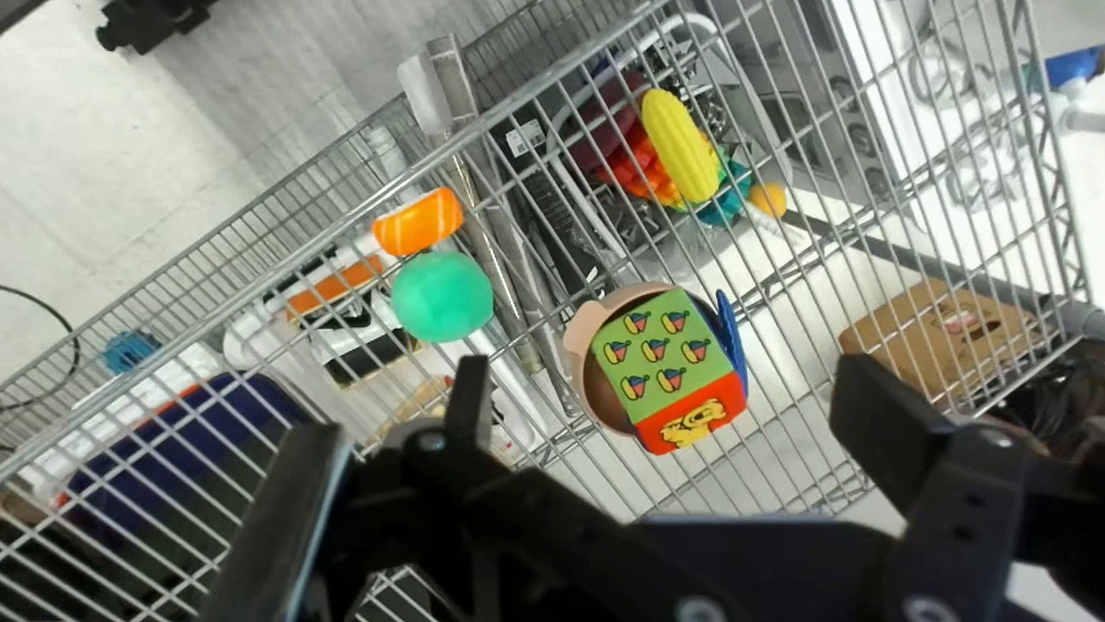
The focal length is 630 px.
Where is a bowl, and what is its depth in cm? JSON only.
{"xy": [588, 330], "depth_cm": 45.2}
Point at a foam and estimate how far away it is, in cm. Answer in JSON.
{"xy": [666, 363], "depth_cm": 42.9}
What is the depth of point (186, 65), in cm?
97.6
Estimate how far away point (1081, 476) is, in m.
0.11
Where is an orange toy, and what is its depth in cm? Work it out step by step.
Position in the image: (419, 221)
Opposite edges: (380, 245), (460, 204)
Apparent size = √((460 - 380)² + (245 - 204)²) = 90 px
True size ≈ 6.0 cm
Depth = focal length · true size / apparent size = 630 · 6.0 / 90 = 42.0 cm
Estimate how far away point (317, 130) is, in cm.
105.8
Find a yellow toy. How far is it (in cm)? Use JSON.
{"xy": [679, 146], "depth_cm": 44.6}
